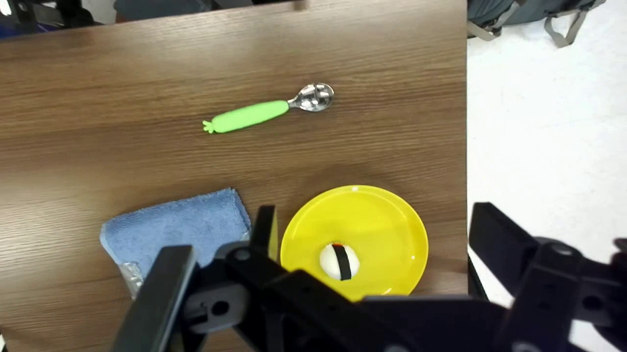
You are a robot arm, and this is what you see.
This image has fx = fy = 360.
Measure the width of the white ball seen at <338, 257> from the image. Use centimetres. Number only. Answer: 4.9
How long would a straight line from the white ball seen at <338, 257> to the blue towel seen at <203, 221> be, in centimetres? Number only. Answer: 17.1
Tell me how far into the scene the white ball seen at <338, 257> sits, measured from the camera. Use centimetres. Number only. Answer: 45.4
